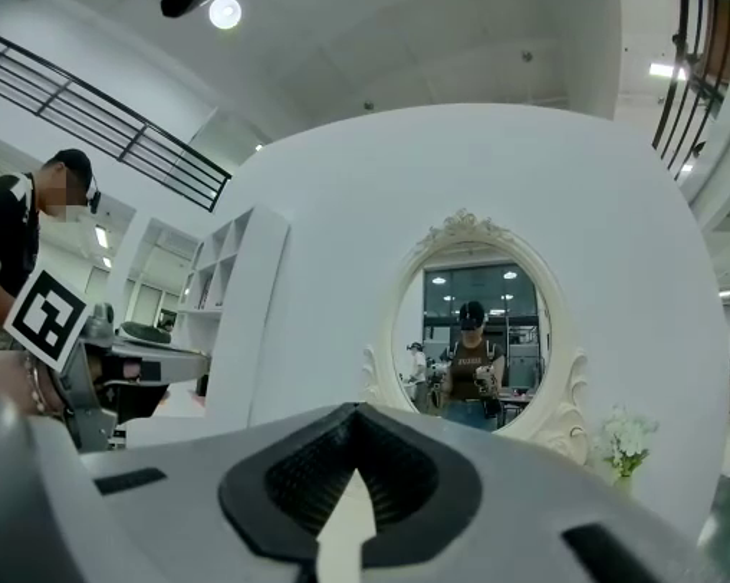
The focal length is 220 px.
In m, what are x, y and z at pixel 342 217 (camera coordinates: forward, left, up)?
(1.028, 0.108, 0.364)

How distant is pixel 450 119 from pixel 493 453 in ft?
4.30

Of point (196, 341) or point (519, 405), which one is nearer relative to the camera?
point (519, 405)

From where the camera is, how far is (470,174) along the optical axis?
0.73 m

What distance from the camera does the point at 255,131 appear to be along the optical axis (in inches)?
142.41

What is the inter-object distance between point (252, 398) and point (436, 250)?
110.4 cm

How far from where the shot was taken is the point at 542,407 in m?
0.39

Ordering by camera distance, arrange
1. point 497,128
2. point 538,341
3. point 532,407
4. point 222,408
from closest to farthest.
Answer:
point 532,407 → point 538,341 → point 497,128 → point 222,408

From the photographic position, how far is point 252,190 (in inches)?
80.42

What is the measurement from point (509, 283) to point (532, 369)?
0.24 m

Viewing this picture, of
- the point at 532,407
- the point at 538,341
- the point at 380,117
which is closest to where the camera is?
the point at 532,407

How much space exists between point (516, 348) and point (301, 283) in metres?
0.92

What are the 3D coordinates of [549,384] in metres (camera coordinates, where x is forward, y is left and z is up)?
(0.407, -0.447, -0.220)

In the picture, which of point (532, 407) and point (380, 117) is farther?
point (380, 117)

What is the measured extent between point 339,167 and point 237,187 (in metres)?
2.09

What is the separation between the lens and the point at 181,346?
1186 mm

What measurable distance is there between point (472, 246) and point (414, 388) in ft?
1.53

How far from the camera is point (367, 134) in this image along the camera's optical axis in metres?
1.22

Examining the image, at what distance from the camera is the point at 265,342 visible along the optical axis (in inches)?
41.26

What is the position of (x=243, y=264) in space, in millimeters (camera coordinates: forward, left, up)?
(1016, 622, 140)

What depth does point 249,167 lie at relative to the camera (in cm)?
254.9

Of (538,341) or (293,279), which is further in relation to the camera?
(293,279)

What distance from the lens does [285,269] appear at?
115.9cm
